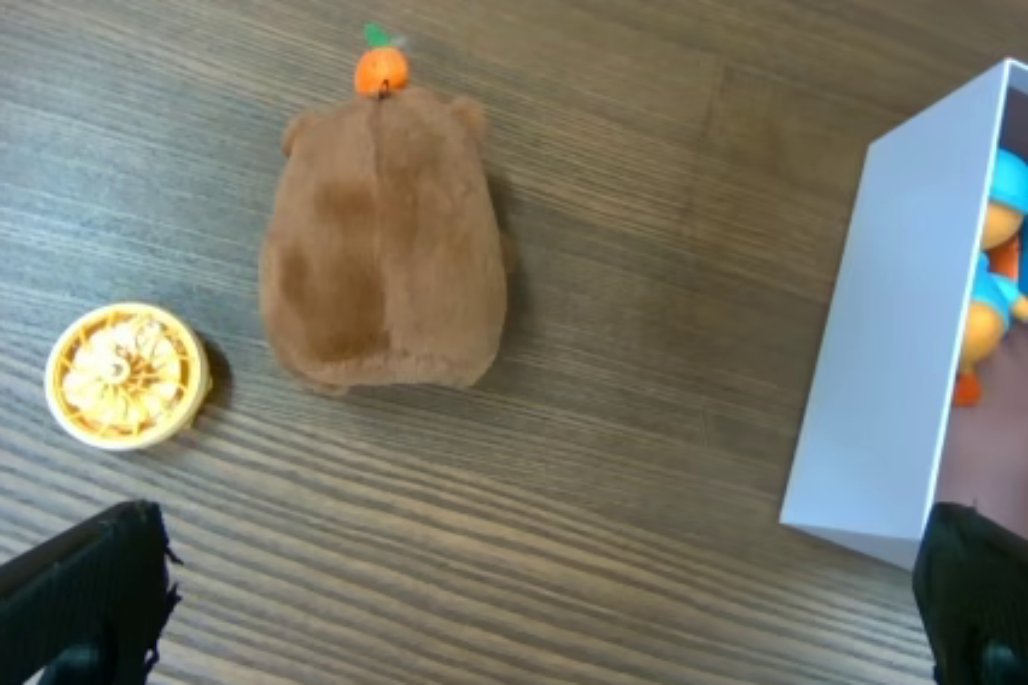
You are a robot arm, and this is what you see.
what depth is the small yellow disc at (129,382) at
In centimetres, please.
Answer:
27.0 cm from the camera.
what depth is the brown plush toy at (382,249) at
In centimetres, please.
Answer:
24.6 cm from the camera.
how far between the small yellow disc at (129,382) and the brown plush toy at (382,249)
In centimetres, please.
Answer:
Approximately 10.7 cm.
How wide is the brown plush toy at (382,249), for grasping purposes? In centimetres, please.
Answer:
It's about 7.6 cm across.
